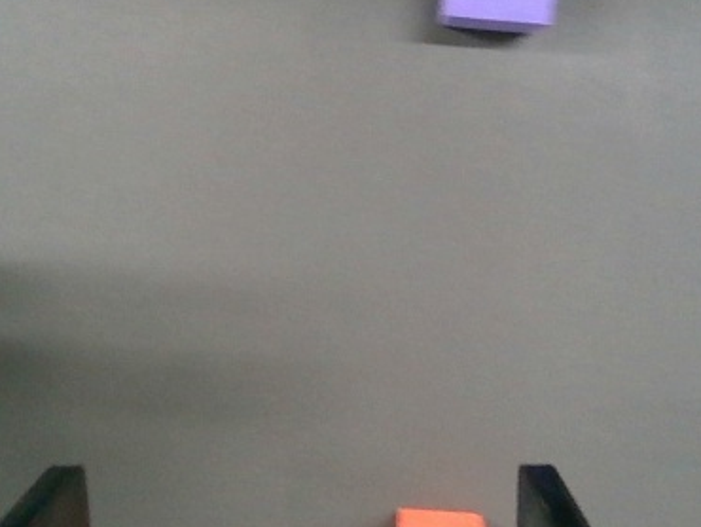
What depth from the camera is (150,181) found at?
524mm

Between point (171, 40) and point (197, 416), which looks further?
point (197, 416)

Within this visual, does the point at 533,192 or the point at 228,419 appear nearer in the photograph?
the point at 533,192

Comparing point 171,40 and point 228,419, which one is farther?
point 228,419

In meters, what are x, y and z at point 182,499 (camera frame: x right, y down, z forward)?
(-0.130, 0.183, 0.574)

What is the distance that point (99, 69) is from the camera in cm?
50.9

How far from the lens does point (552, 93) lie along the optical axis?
497 mm

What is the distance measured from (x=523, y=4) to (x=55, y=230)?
36.1 centimetres

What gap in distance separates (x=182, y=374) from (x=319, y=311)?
0.377 feet

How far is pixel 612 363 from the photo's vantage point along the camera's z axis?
0.533 metres

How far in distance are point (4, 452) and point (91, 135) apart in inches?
10.28

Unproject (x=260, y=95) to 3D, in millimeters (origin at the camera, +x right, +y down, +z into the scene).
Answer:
(-63, -117, 507)

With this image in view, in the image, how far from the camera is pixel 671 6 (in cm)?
48.1

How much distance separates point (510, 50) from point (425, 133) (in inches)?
3.14

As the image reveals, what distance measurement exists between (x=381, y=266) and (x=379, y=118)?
105 mm

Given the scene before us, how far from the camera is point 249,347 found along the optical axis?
54.6 cm

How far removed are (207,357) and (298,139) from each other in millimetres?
176

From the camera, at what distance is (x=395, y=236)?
52.3 centimetres

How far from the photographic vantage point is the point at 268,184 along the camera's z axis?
52.0cm

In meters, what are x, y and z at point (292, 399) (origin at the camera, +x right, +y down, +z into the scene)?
(-0.043, 0.101, 0.552)

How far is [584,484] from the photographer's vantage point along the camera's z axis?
0.554 metres
